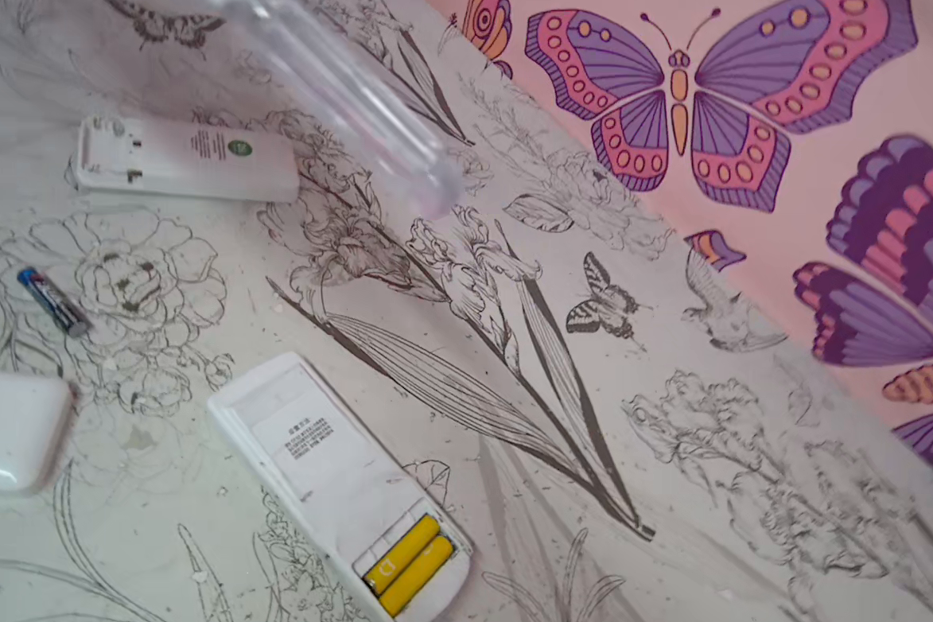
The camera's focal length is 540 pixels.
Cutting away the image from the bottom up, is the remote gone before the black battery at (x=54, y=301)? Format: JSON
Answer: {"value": "yes"}
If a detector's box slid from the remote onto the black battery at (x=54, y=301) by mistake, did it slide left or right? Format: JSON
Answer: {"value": "left"}
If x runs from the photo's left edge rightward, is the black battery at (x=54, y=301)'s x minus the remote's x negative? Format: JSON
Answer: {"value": "yes"}
